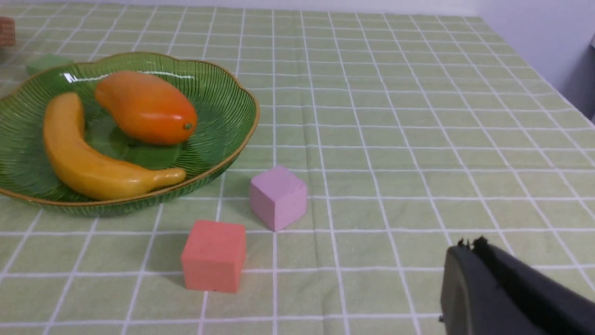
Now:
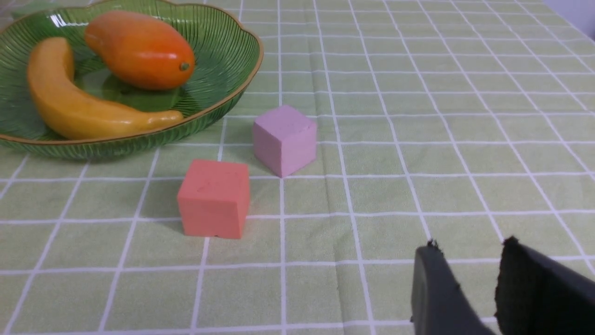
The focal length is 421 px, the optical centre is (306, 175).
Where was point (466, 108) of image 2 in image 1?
[443, 163]
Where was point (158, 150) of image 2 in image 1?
[162, 205]
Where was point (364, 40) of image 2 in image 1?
[352, 93]
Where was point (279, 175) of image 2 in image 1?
[272, 229]
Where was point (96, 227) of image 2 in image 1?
[106, 281]
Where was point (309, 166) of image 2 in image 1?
[300, 220]
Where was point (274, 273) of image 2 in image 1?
[267, 326]
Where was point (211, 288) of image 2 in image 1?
out of view
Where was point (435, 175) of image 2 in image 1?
[413, 230]
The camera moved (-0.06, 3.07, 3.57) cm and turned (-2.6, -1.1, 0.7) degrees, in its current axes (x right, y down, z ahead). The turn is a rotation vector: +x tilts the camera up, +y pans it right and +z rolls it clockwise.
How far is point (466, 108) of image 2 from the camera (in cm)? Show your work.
In image 1: (443, 163)
Lens distortion: small
Without the rotation = (443, 163) rotated by (2.6, 1.1, -0.7) degrees = (452, 142)
Disparity in y = 142 − 108 = 34 px
Pixels from centre = 142 − 175 = -33 px
Depth = (focal length × move down − pixels from centre × move ahead) ÷ disparity = (421 × 3.07 − (-33) × 3.57) ÷ 34 = (1292.47 − (-117.81)) ÷ 34 = 1410.28 ÷ 34 = 41.5 cm
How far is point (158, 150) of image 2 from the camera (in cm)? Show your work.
In image 1: (162, 205)
Lens distortion: small
Without the rotation = (162, 205) rotated by (2.6, 1.1, -0.7) degrees = (172, 187)
Disparity in y = 187 − 150 = 37 px
Pixels from centre = 187 − 175 = 12 px
Depth = (focal length × move down − pixels from centre × move ahead) ÷ disparity = (421 × 3.07 − 12 × 3.57) ÷ 37 = (1292.47 − 42.84) ÷ 37 = 1249.63 ÷ 37 = 33.8 cm
